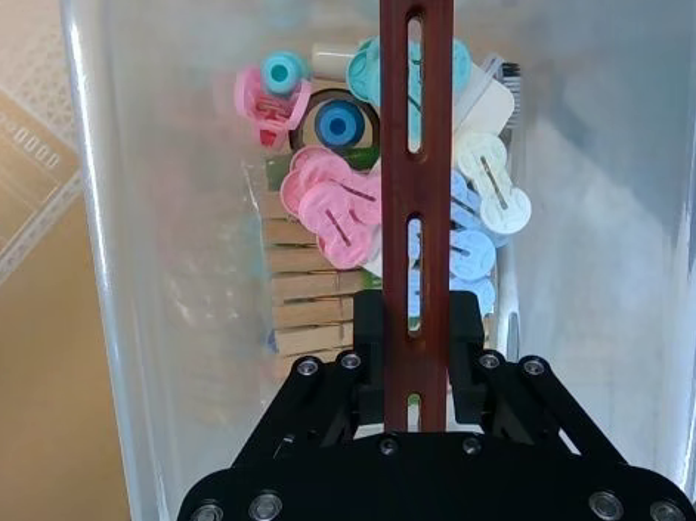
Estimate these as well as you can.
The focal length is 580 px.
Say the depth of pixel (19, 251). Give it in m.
~0.465 m.
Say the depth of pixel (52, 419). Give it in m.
~0.482 m.
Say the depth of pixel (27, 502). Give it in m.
~0.488 m.
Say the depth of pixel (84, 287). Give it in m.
~0.469 m.
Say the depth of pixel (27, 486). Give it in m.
~0.486 m.
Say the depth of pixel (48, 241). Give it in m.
~0.464 m.
